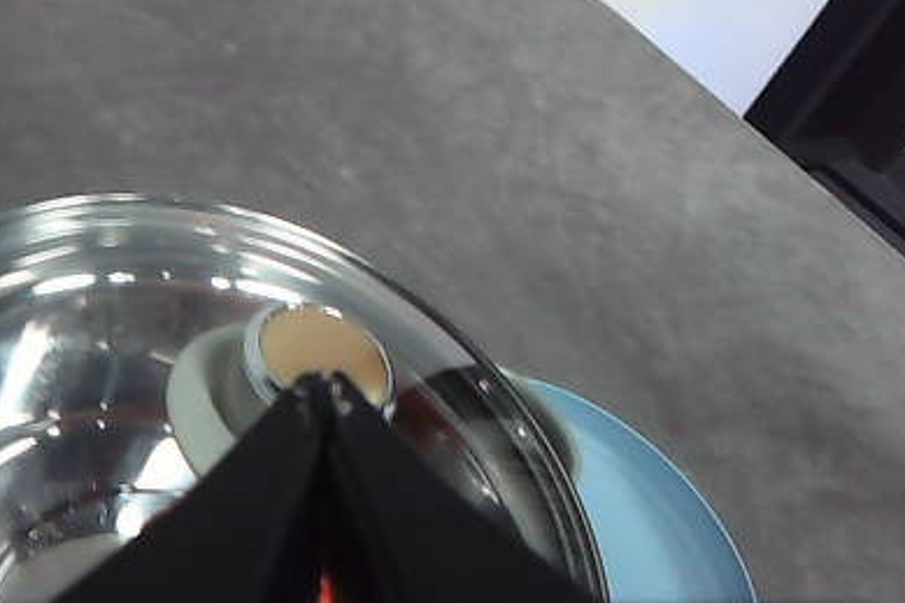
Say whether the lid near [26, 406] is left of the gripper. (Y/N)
Y
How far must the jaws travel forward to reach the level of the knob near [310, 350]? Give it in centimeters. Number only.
14.3
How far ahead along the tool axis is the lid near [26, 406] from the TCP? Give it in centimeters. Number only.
19.6
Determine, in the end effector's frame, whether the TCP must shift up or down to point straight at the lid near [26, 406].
down
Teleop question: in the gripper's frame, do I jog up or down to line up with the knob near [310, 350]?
down
